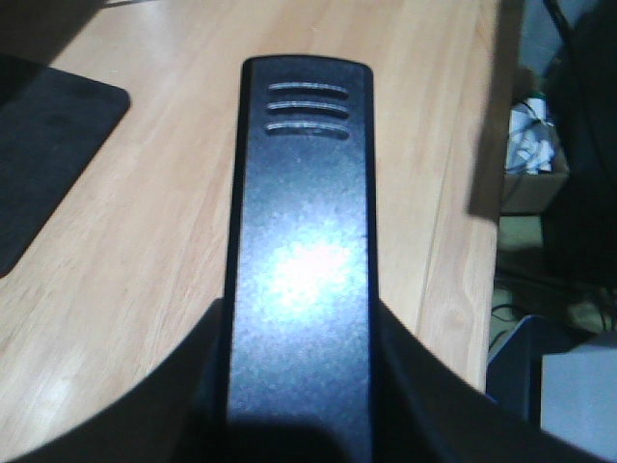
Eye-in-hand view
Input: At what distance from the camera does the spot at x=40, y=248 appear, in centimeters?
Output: approximately 31.5 cm
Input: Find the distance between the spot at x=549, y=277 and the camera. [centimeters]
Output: approximately 104.4 cm
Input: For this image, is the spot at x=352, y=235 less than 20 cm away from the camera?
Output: yes
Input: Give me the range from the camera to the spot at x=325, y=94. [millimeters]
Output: approximately 104 mm
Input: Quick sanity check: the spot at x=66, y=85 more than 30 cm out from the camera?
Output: yes
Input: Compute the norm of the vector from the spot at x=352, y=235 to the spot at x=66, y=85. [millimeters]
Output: approximately 343 mm
